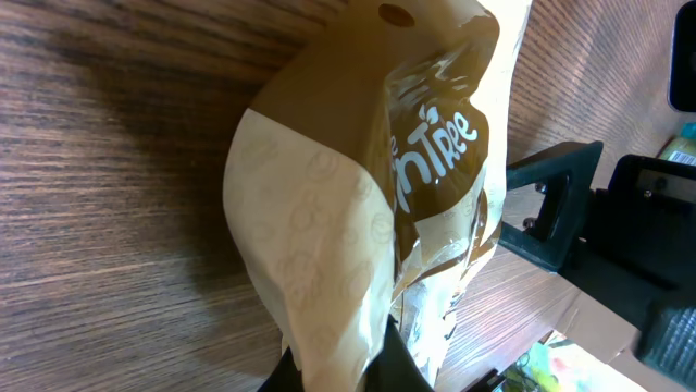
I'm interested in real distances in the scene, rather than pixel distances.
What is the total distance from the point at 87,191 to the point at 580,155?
0.606 feet

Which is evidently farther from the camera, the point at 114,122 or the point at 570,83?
the point at 570,83

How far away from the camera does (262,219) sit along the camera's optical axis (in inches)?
2.52

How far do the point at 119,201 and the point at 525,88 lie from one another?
0.155m

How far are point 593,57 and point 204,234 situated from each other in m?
0.202

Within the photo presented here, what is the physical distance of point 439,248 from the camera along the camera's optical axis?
9.6cm

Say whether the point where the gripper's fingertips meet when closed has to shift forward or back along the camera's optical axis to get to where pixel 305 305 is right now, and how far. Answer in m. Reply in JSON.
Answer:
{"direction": "back", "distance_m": 0.035}

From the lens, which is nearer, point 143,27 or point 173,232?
point 143,27

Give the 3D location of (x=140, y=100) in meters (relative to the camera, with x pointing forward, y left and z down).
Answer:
(0.064, 0.038, -0.018)

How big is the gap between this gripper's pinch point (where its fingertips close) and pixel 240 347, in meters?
0.046

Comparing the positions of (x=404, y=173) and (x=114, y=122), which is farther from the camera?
(x=404, y=173)

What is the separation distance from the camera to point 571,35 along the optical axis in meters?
0.152

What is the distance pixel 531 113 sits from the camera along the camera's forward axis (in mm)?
167

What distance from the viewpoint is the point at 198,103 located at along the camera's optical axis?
0.071 m

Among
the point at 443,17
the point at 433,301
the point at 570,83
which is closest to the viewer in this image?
the point at 443,17

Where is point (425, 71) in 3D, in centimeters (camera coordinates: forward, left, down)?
(7.6, -1.6, -2.7)

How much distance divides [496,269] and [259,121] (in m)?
0.242

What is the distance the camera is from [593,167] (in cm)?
16.8

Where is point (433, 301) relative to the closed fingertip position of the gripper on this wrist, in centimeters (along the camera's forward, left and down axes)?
(1.4, -2.7, -0.1)

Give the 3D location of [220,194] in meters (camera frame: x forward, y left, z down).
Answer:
(0.084, 0.031, -0.001)

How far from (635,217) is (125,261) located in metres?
0.200

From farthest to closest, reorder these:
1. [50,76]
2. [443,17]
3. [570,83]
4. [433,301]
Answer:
1. [570,83]
2. [433,301]
3. [443,17]
4. [50,76]

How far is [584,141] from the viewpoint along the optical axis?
0.238m

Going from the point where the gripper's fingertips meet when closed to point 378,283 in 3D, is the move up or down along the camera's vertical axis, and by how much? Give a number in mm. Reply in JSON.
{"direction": "up", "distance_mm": 18}

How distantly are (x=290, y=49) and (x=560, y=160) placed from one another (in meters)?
0.137

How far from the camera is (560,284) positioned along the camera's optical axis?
20.04 inches

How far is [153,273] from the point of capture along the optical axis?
8.4 centimetres
